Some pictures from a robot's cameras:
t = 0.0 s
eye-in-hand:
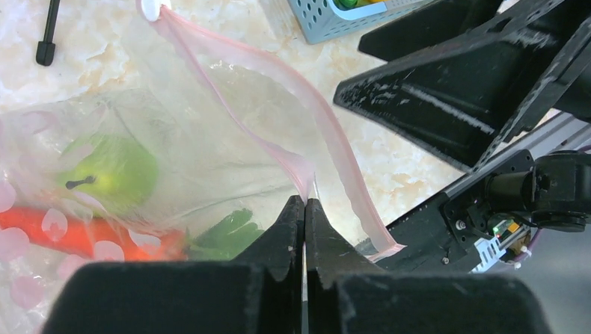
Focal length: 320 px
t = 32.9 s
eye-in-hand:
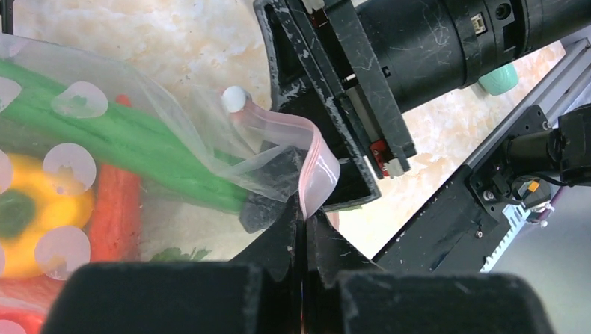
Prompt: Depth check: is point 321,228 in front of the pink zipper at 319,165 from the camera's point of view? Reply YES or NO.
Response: YES

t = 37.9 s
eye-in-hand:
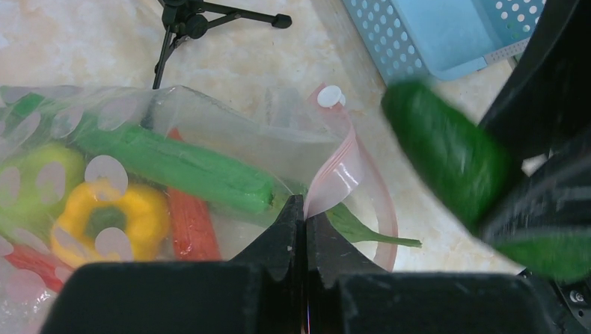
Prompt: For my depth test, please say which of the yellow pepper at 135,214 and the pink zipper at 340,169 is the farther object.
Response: Between the yellow pepper at 135,214 and the pink zipper at 340,169, the greater distance from the camera belongs to the yellow pepper.

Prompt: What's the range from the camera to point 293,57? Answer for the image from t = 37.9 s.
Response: The distance between the lens and point 293,57 is 0.360 m.

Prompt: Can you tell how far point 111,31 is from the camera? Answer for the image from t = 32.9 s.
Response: Point 111,31 lies at roughly 0.284 m from the camera.

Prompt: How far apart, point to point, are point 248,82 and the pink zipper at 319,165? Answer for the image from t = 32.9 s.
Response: The vector from point 248,82 to the pink zipper at 319,165 has a length of 0.216 m.

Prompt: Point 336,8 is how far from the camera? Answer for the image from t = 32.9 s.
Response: The depth at point 336,8 is 0.118 m.

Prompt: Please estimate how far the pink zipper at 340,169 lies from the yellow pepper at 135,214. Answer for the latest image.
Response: The yellow pepper at 135,214 lies at a distance from the pink zipper at 340,169 of about 0.175 m.

